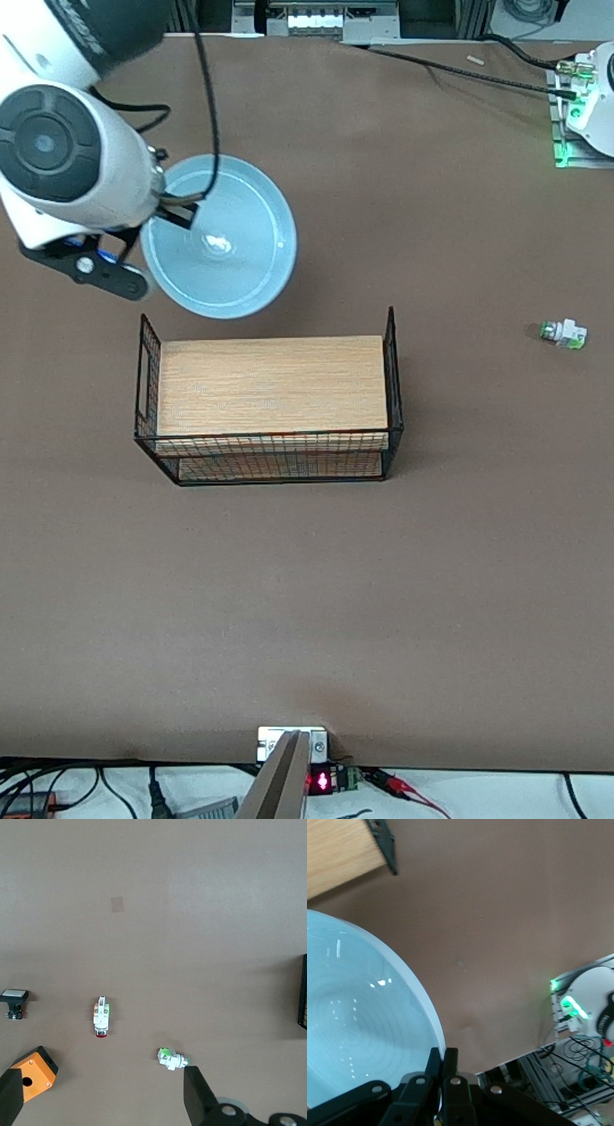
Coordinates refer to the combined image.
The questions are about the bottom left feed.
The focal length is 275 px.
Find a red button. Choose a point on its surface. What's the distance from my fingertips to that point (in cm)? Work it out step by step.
Where the fingertips would meet: pixel (105, 1073), depth ~ 16.4 cm
Red button: pixel (101, 1017), depth ~ 54.7 cm
Ahead = object depth - fingertip depth = 54.7 - 16.4 = 38.3 cm
Right of the fingertips ~ -3.2 cm
Down from the fingertips ~ 3.2 cm
Total distance = sqrt(ahead**2 + right**2 + down**2) = sqrt(38.3**2 + (-3.2)**2 + 3.2**2) = 38.6 cm
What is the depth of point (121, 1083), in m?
0.617
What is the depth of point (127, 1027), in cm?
59.1
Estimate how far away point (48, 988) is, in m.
0.574
